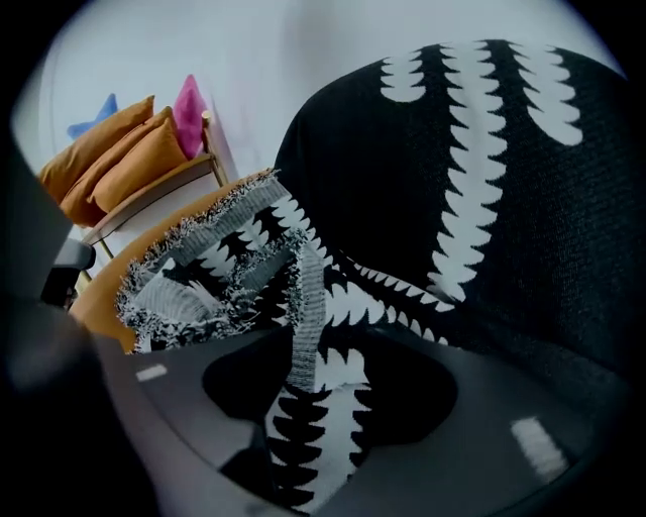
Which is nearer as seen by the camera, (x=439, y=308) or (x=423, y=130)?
(x=423, y=130)

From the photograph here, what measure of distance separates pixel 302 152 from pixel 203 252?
207 millimetres

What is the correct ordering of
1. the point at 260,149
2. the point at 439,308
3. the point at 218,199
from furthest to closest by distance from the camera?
the point at 260,149
the point at 218,199
the point at 439,308

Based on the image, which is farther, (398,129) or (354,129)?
(354,129)

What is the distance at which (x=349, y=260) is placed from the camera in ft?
0.759

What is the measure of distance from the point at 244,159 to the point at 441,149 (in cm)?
79.6

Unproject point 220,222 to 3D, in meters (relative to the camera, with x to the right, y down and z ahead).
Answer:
(-0.144, -0.047, 0.176)

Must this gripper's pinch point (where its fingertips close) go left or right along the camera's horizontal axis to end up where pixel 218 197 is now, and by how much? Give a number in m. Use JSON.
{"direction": "left", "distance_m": 0.159}

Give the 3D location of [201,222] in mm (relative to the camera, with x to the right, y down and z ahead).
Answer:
(-168, -47, 164)

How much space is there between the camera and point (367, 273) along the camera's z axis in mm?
208

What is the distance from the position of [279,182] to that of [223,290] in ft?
0.585

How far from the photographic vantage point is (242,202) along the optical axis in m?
0.188

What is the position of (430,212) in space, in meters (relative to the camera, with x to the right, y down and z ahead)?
(0.094, -0.042, 0.120)

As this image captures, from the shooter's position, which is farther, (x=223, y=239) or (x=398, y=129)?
(x=223, y=239)

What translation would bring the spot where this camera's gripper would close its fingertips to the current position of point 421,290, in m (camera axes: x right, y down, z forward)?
(0.110, -0.017, 0.043)

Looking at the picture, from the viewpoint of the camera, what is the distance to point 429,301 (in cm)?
13.8

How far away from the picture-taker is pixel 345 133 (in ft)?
0.510

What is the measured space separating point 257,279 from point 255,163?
0.598 meters

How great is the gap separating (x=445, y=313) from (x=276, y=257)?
8.51 inches

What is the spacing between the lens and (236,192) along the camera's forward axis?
0.183 meters

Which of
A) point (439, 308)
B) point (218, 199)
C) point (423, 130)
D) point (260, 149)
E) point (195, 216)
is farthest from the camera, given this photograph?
point (260, 149)

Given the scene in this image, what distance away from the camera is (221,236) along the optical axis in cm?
17.7

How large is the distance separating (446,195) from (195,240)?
0.280 meters

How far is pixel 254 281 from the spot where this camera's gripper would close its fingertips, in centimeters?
13.1

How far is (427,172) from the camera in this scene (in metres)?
0.109

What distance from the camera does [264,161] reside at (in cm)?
49.6
